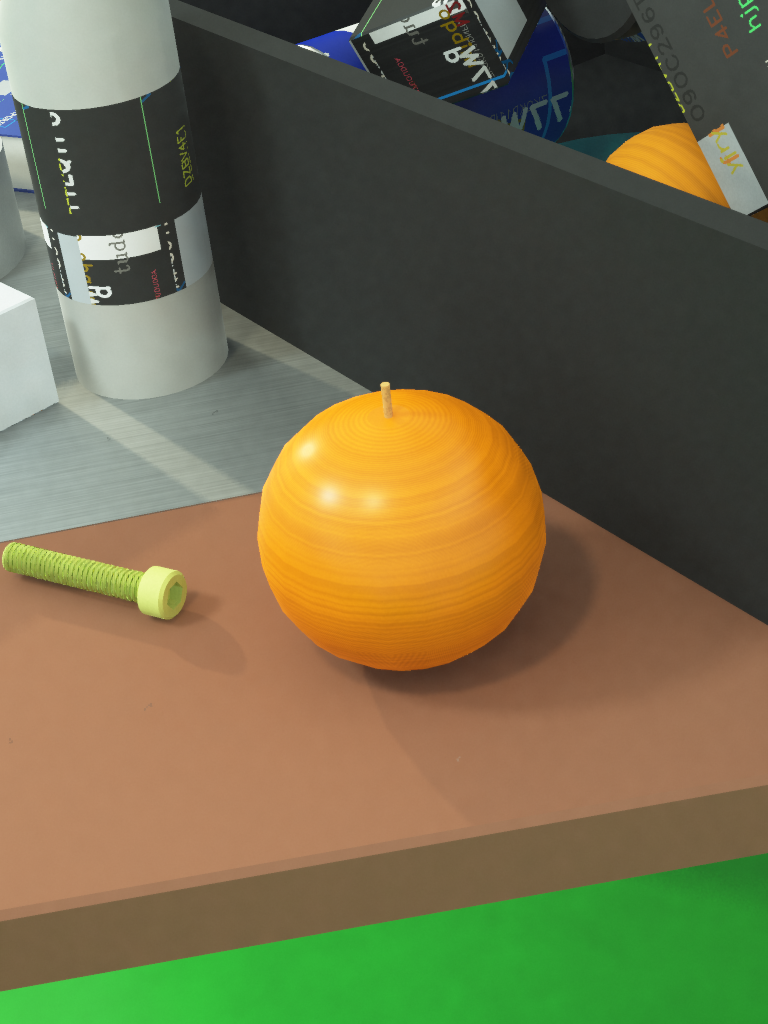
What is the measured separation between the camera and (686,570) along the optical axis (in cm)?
53.2

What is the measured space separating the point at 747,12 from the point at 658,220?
10.3 centimetres

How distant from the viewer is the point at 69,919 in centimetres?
45.0

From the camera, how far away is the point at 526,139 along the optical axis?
0.520 m

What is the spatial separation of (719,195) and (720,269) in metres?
0.127

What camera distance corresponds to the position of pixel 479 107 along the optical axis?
2.259ft

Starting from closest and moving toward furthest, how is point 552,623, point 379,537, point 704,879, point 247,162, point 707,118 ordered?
point 379,537 < point 552,623 < point 707,118 < point 247,162 < point 704,879

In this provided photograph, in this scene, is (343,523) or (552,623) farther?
(552,623)

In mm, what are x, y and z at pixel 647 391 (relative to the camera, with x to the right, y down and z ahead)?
(77, -35, 510)

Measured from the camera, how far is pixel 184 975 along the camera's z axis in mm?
1383

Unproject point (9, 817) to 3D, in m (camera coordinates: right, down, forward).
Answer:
(-0.102, 0.083, 0.476)

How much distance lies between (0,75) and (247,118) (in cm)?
30.2

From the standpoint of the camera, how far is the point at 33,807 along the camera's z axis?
47.8cm

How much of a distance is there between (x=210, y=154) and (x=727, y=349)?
10.63 inches

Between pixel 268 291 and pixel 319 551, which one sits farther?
pixel 268 291

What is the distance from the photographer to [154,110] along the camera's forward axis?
0.603 metres

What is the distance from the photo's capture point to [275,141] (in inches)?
24.64
